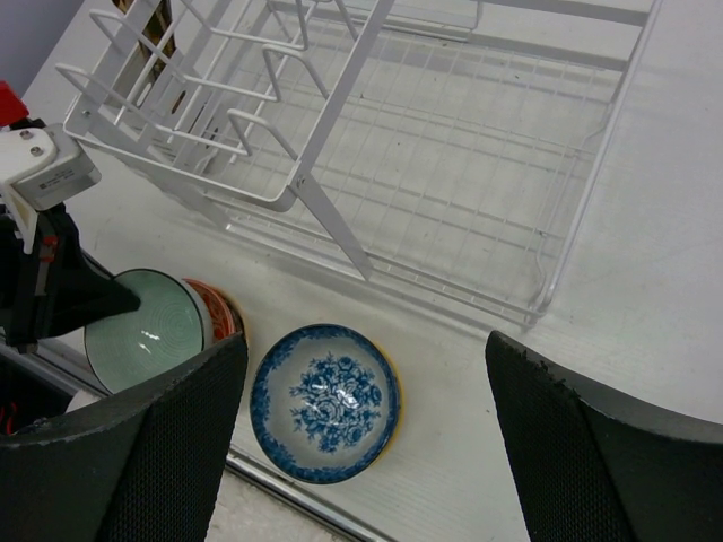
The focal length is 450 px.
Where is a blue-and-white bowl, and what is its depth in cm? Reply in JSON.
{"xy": [325, 400], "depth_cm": 38.6}
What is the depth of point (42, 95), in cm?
63.1
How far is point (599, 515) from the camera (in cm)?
7.6
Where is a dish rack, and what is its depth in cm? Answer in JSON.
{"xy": [475, 192], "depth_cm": 45.1}
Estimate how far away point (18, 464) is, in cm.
5.4
